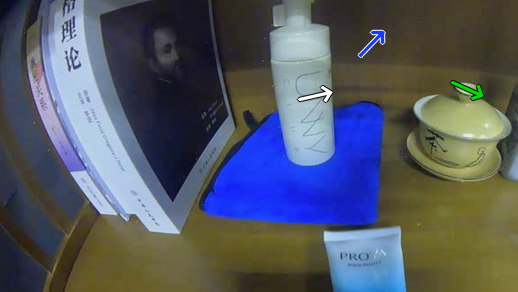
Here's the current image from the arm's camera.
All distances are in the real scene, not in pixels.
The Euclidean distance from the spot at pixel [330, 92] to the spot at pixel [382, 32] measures 0.11 m.
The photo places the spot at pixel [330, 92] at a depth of 0.21 m.
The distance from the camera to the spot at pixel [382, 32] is 0.25 m.
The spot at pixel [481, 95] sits 0.17 m from the camera.
